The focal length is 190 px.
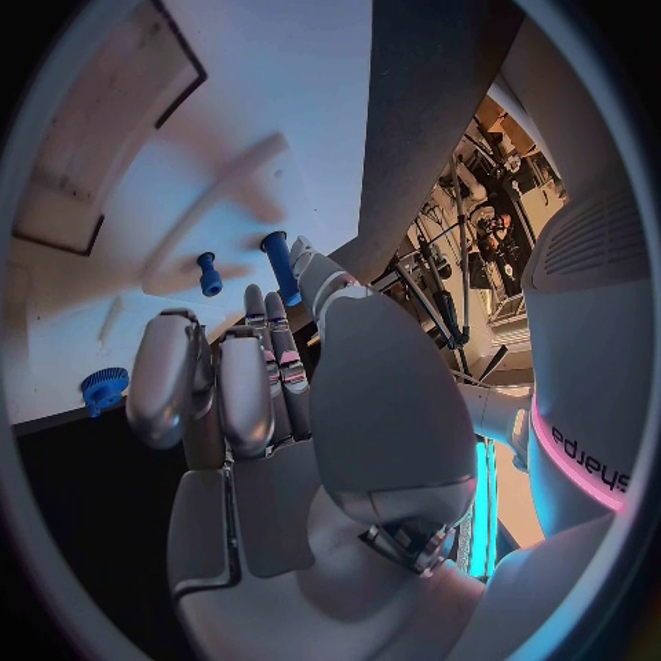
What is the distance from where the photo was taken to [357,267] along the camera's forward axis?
367 millimetres

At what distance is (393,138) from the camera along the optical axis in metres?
0.104

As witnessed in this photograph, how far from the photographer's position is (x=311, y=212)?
13.3 centimetres

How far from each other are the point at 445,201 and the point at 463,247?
213.8cm

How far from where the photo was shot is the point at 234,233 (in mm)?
100

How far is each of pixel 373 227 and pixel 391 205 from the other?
0.038m

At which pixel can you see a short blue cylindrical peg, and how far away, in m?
(281, 256), 0.118 m

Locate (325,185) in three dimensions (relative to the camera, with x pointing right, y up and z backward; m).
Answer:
(0.000, 0.080, -0.115)

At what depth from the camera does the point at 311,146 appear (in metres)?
0.082

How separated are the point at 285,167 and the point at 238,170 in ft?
0.086

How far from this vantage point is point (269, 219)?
0.110 m

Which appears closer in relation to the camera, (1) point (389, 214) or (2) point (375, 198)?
(2) point (375, 198)

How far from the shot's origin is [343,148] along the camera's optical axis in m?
0.093

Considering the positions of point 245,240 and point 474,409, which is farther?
point 474,409

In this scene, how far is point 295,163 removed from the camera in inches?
3.39

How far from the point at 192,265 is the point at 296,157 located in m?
0.081

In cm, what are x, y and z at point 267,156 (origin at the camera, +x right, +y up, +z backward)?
(-2.8, 6.7, -7.3)

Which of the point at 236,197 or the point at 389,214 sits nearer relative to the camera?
the point at 236,197
